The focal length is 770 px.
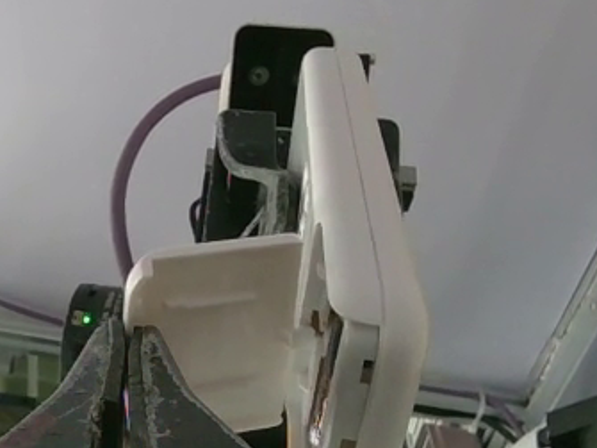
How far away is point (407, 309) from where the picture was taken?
121mm

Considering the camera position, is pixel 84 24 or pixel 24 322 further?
pixel 24 322

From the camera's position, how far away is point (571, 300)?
77.4cm

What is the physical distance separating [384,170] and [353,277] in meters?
0.04

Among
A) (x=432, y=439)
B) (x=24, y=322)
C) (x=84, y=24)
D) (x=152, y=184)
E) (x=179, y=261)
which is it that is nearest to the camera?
(x=179, y=261)

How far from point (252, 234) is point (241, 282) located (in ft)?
0.33

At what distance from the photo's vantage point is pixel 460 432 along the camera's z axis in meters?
0.85

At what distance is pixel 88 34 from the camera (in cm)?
60.5

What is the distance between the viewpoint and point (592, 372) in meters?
0.72

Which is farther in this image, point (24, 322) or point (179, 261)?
point (24, 322)

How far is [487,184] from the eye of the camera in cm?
70.2

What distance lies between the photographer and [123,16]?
0.60m

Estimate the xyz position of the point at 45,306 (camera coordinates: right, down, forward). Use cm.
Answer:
(-26.4, 8.6, 77.1)

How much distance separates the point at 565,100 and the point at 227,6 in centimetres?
27.8

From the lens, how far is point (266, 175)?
0.21 meters

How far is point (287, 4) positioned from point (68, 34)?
0.18m

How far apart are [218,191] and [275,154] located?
0.95 inches

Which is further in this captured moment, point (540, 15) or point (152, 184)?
point (152, 184)

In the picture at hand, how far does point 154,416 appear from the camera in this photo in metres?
0.10

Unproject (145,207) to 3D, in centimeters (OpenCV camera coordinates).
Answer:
(-14.3, -1.5, 70.3)

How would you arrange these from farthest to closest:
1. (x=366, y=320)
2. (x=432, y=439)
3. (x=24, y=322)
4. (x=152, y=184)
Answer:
(x=432, y=439) > (x=24, y=322) > (x=152, y=184) > (x=366, y=320)

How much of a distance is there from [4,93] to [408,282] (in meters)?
0.58

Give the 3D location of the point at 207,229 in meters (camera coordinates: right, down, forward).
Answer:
(-0.032, 0.002, 0.268)
